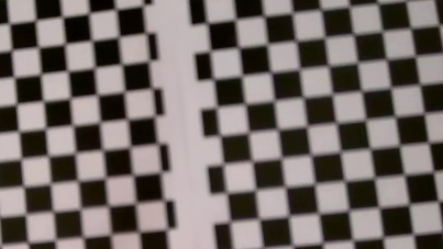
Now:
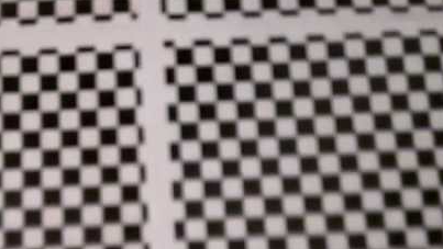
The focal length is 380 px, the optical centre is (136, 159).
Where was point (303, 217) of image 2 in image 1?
[398, 149]
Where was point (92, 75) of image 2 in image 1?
out of view
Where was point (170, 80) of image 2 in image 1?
out of view
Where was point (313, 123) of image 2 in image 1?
[407, 10]
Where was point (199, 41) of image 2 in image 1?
out of view
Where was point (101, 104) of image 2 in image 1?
[93, 6]
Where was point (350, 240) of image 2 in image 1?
out of view
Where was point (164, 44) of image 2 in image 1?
out of view
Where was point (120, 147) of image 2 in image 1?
[124, 66]
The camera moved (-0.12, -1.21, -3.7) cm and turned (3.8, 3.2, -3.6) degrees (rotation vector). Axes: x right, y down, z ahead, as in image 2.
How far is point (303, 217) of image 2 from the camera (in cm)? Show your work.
Same point in image 1: (398, 149)
Lens distortion: small
With the camera's turn undone = (398, 149) rotated by (-3.8, -3.2, 3.6) degrees = (368, 189)
Shift in x = 368 - 303 = 65 px
Pixels from centre = 368 - 136 = 232 px
Depth = (focal length * move right - pixels from centre * move ahead) / shift = (380 * (-0.12) - 232 * (-3.7)) / 65 = (-45.6 - (-858.4)) / 65 = 812.8 / 65 = 12.5 cm
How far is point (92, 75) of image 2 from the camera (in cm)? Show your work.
Same point in image 1: out of view, so can't triangulate
Estimated depth ≈ 12.8 cm
